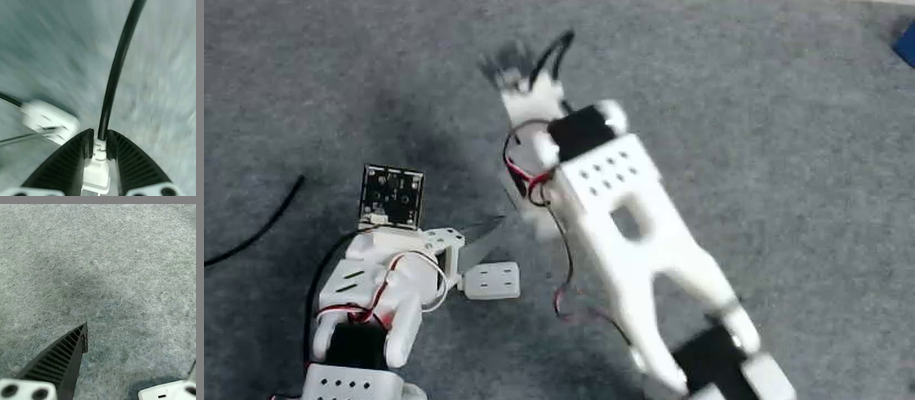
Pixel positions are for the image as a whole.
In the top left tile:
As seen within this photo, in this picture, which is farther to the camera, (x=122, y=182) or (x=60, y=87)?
(x=60, y=87)

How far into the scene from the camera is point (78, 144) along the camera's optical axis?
110 millimetres

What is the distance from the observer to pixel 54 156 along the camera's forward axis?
0.320ft

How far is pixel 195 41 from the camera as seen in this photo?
195mm

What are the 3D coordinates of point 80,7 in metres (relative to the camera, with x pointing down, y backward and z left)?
(-0.094, -0.193, 0.018)

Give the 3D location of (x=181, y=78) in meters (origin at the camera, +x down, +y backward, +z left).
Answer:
(-0.022, -0.205, -0.096)

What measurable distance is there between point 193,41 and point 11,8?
0.195 m

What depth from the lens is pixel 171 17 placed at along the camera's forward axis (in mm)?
190

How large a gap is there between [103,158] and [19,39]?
158mm

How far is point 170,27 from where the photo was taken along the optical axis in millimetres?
193

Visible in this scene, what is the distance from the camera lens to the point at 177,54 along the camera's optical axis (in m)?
0.200

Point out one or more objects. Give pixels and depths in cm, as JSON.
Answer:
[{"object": "white plug", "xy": [96, 172], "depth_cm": 13.0}]

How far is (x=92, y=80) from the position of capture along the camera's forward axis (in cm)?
21.2

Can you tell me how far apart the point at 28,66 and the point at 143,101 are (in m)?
0.135

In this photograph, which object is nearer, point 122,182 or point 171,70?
point 122,182

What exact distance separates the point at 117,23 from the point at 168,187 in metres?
0.168

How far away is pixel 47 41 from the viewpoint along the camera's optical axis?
0.671 feet

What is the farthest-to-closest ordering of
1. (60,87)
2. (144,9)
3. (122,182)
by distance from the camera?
(60,87), (144,9), (122,182)
